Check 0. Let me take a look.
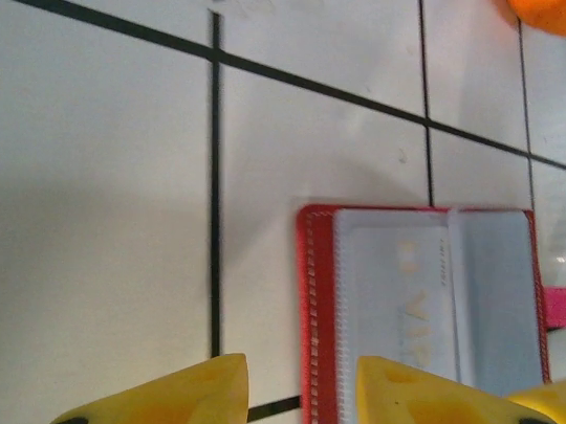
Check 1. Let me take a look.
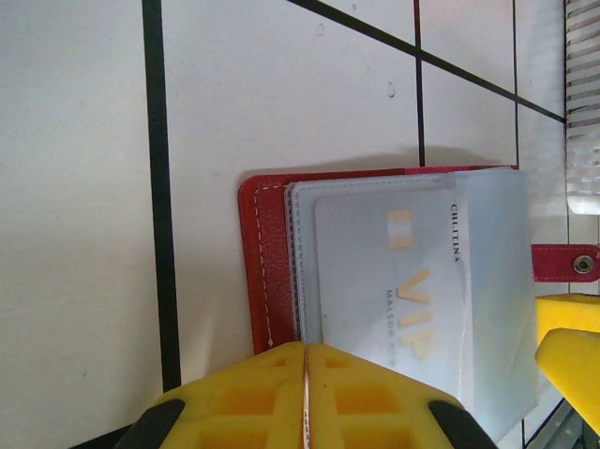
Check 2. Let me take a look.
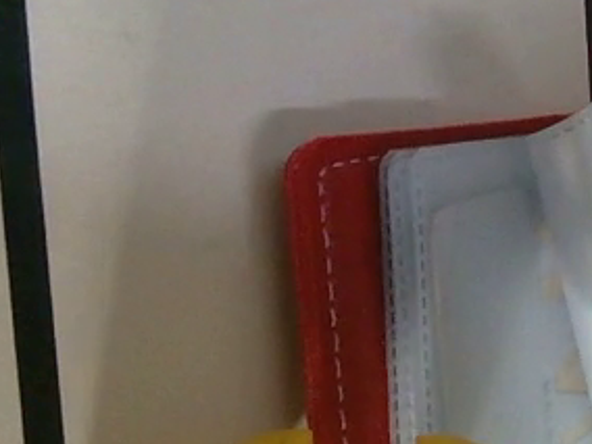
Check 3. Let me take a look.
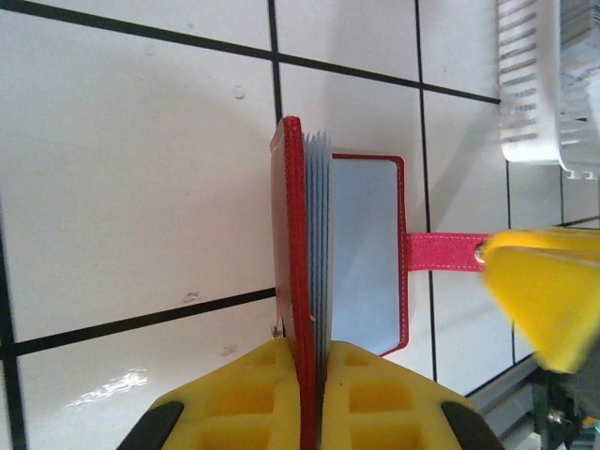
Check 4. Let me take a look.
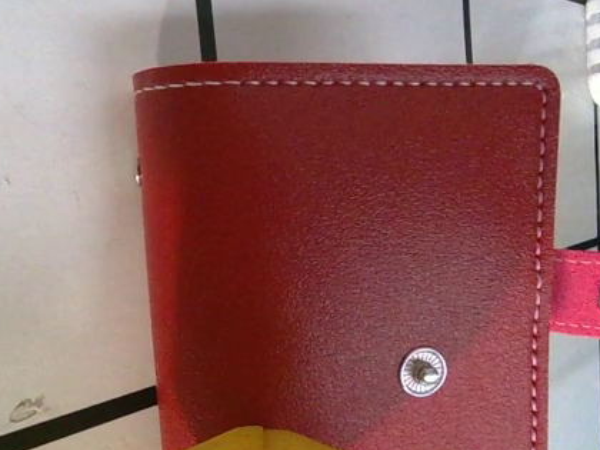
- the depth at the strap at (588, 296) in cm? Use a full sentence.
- The strap at (588, 296) appears at a camera distance of 14cm.
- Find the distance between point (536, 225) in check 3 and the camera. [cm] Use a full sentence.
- Judging by eye, point (536, 225) in check 3 is 30cm from the camera.
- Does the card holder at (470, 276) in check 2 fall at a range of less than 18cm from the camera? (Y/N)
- Y
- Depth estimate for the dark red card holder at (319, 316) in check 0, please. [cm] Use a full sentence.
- From where the picture was taken, the dark red card holder at (319, 316) in check 0 is about 13cm away.
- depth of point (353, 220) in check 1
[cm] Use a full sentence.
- Point (353, 220) in check 1 lies at roughly 10cm from the camera.
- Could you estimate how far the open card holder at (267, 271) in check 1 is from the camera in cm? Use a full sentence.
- The camera sees the open card holder at (267, 271) in check 1 at a depth of 9cm.
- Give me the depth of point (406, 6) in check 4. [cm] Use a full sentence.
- Point (406, 6) in check 4 sits 16cm from the camera.
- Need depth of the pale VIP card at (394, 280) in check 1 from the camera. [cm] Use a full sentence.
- The pale VIP card at (394, 280) in check 1 appears at a camera distance of 10cm.
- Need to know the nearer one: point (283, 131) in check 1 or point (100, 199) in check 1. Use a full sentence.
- Of point (283, 131) in check 1 and point (100, 199) in check 1, nearest the camera position is point (100, 199) in check 1.
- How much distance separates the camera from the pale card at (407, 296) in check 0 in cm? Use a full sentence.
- The distance between the lens and the pale card at (407, 296) in check 0 is 15cm.
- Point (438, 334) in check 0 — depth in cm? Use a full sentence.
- Along the camera's viewing axis, point (438, 334) in check 0 is 16cm out.
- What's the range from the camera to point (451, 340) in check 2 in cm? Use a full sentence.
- The distance between the lens and point (451, 340) in check 2 is 10cm.
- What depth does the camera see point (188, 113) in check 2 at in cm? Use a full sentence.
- Measured from the camera, point (188, 113) in check 2 is 9cm away.
